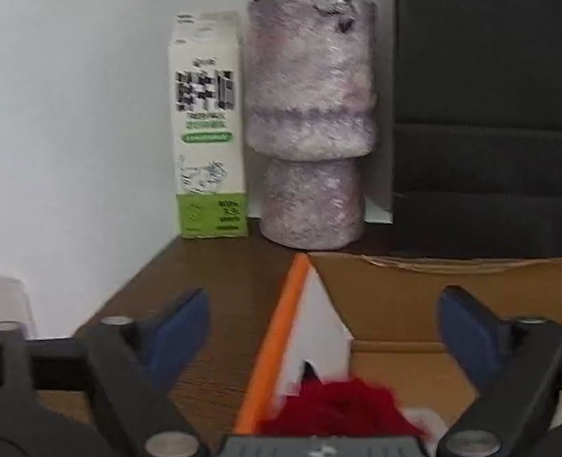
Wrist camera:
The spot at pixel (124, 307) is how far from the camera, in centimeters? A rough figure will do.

42cm

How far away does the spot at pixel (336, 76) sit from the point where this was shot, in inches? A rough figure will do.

18in

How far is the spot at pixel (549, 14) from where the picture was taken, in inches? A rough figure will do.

15in

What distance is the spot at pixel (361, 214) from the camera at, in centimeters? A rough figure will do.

54cm

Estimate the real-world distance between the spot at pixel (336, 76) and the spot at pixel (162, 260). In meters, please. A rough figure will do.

0.24m

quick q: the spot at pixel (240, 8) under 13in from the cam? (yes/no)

No

